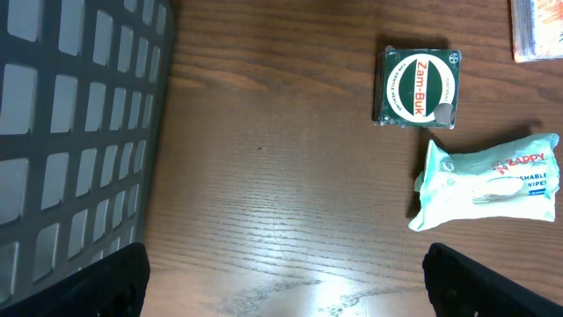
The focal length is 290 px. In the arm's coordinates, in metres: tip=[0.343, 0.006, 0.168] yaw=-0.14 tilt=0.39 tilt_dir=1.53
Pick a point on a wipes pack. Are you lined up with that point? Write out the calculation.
Wipes pack: pixel (495, 181)
Where the gripper would land: (290, 181)
Gap right in the picture ≈ 0.164 m
Gap up in the picture ≈ 0.007 m
Picture right, in the arm's axes = (cos(yaw), sin(yaw)) = (cos(-0.14), sin(-0.14)) = (0.990, -0.140)
Picture up, in the arm's axes = (-sin(yaw), cos(yaw)) = (0.140, 0.990)
Move = gap right * picture right + gap up * picture up = 0.164 * (0.990, -0.140) + 0.007 * (0.140, 0.990) = (0.163, -0.016) m
New position = tip + move = (0.343, 0.006) + (0.163, -0.016) = (0.506, -0.010) m
Length of the move = sqrt(0.163^2 + (-0.016)^2) = 0.164 m
Lined up (within 0.02 m)? 0.164 >= 0.02, so no
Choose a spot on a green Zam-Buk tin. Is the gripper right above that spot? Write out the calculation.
Green Zam-Buk tin: pixel (417, 73)
Where the gripper would land: (290, 181)
Gap right in the picture ≈ 0.103 m
Gap up in the picture ≈ 0.093 m
Picture right, in the arm's axes = (cos(yaw), sin(yaw)) = (cos(-0.14), sin(-0.14)) = (0.990, -0.140)
Picture up, in the arm's axes = (-sin(yaw), cos(yaw)) = (0.140, 0.990)
Move = gap right * picture right + gap up * picture up = 0.103 * (0.990, -0.140) + 0.093 * (0.140, 0.990) = (0.115, 0.078) m
New position = tip + move = (0.343, 0.006) + (0.115, 0.078) = (0.458, 0.084) m
Length of the move = sqrt(0.115^2 + 0.078^2) = 0.139 m
Lined up (within 0.02 m)? 0.139 >= 0.02, so no
